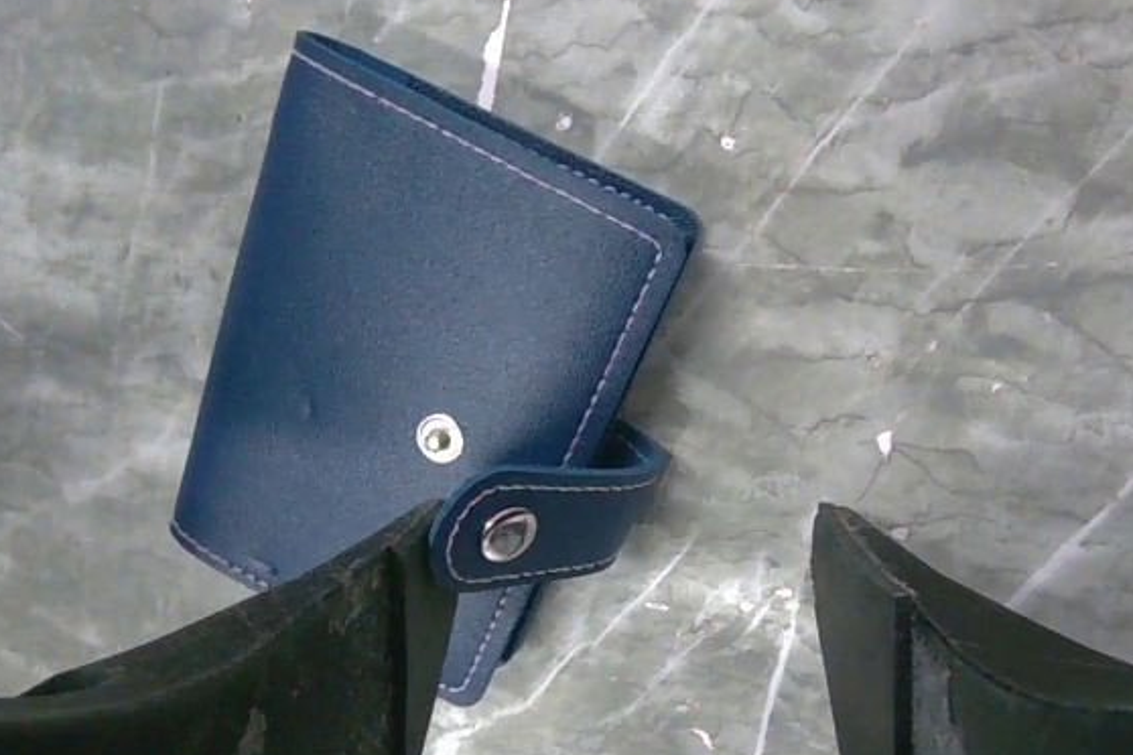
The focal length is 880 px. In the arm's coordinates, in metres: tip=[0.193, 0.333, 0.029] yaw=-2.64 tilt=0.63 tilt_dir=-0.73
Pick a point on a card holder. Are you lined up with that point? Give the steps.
Card holder: at (403, 321)
Going straight down, the gripper lands at: (644, 517)
Error right in the picture ~ -0.041 m
Error up in the picture ~ 0.033 m
Picture right, in the arm's axes = (cos(yaw), sin(yaw)) = (cos(-2.64), sin(-2.64)) = (-0.877, -0.481)
Picture up, in the arm's axes = (-sin(yaw), cos(yaw)) = (0.481, -0.877)
Move = error right * picture right + error up * picture up = -0.041 * (-0.877, -0.481) + 0.033 * (0.481, -0.877) = (0.052, -0.009) m
New position = tip + move = (0.193, 0.333) + (0.052, -0.009) = (0.245, 0.324) m
Length of the move = sqrt(0.052**2 + (-0.009)**2) = 0.053 m
Lined up (within 0.02 m)? 0.053 >= 0.02, so no
